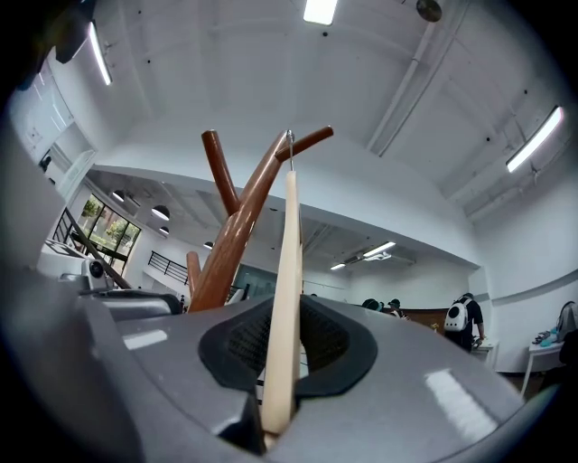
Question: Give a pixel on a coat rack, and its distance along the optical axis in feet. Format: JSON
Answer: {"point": [237, 230], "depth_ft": 0.4}

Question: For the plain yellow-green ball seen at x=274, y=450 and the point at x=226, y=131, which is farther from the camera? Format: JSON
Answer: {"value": null}

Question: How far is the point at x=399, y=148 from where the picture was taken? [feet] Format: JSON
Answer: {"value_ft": 4.7}

